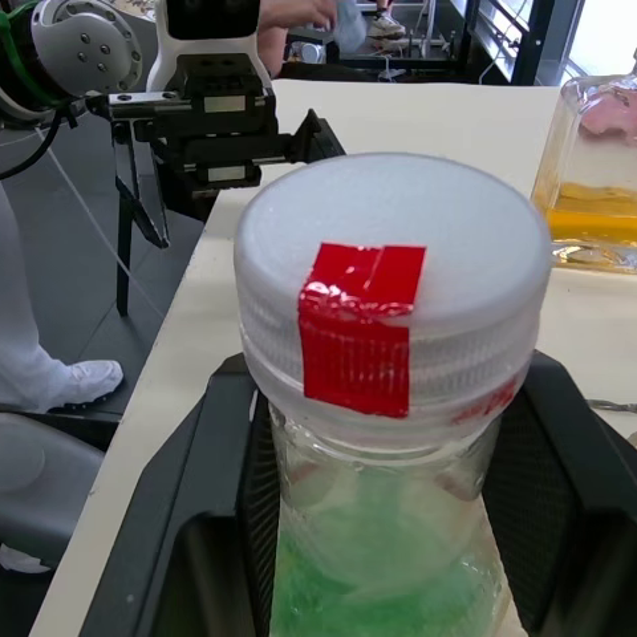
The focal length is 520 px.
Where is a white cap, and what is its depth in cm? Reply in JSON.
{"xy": [471, 324], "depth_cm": 5.4}
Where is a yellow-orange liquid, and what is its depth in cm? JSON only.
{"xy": [585, 215], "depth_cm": 35.3}
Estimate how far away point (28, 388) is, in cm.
104.4
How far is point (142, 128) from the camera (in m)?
0.25
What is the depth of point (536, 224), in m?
0.06
